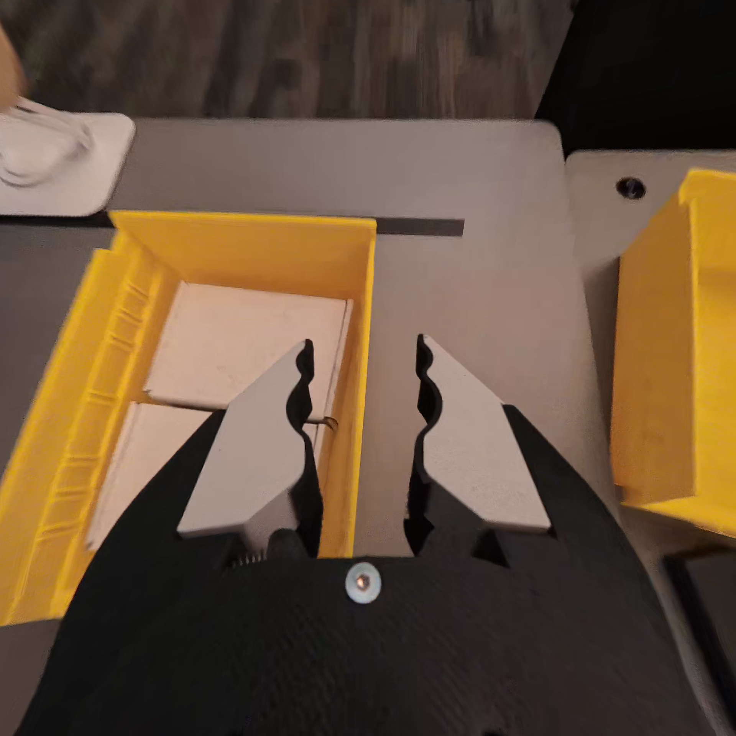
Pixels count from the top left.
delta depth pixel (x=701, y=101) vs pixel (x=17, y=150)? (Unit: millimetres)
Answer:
65 millimetres
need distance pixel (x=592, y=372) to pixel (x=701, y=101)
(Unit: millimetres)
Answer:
512 millimetres
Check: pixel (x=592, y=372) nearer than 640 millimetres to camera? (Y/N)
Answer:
Y
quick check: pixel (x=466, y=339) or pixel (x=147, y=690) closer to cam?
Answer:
pixel (x=147, y=690)
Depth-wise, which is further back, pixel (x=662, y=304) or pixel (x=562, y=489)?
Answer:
pixel (x=662, y=304)
